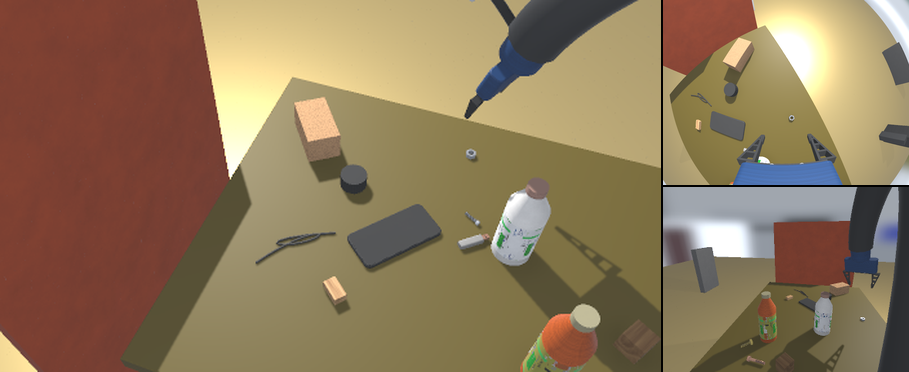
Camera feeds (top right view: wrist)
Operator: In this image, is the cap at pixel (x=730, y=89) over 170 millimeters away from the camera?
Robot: yes
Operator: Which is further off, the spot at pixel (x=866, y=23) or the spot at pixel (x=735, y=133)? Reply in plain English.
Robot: The spot at pixel (x=866, y=23) is the farther one.
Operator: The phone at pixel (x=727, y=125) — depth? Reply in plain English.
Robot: 295 millimeters, roughly.
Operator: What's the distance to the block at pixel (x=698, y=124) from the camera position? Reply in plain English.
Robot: Close to 274 millimeters.
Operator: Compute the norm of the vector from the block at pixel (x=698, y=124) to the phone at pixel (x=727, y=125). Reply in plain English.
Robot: I'd say 145 millimeters.
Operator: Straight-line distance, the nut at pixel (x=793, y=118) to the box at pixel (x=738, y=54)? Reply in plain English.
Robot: Somewhere around 275 millimeters.
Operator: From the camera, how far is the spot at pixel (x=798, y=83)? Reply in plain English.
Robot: Maybe 343 millimeters.
